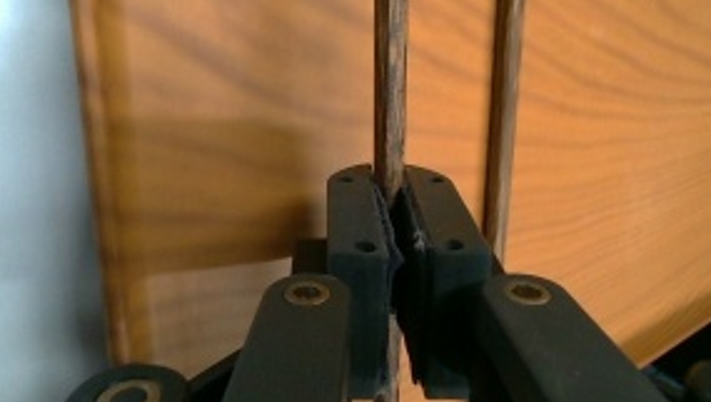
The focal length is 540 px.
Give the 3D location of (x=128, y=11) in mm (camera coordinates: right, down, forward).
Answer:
(-36, -30, 85)

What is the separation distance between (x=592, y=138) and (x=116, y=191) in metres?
0.150

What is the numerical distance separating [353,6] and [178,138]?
0.047m

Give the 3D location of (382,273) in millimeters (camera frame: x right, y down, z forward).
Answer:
(4, 10, 76)

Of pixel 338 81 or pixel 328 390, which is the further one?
pixel 338 81

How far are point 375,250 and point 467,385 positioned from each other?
0.083 ft

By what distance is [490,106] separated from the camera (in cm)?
14.5

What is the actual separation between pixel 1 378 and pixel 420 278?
0.220 ft

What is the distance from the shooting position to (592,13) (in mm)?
168

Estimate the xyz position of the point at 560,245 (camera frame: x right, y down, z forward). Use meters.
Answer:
(0.067, 0.015, 0.177)

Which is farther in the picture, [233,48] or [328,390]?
[233,48]

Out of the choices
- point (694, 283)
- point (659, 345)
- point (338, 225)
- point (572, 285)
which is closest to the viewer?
point (338, 225)

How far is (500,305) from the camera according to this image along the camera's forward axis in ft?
0.228

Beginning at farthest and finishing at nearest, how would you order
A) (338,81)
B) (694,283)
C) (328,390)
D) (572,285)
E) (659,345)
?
(694,283)
(659,345)
(572,285)
(338,81)
(328,390)

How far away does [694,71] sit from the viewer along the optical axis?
0.223 meters

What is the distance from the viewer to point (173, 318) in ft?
0.318

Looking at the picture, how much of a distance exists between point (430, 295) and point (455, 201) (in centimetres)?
2.0

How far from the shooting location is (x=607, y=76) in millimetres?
179

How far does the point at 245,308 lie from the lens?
0.107 m

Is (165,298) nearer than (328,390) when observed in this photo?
No

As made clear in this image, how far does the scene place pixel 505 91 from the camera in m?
0.145

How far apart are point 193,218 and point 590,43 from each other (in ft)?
0.447

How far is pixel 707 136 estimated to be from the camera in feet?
0.794
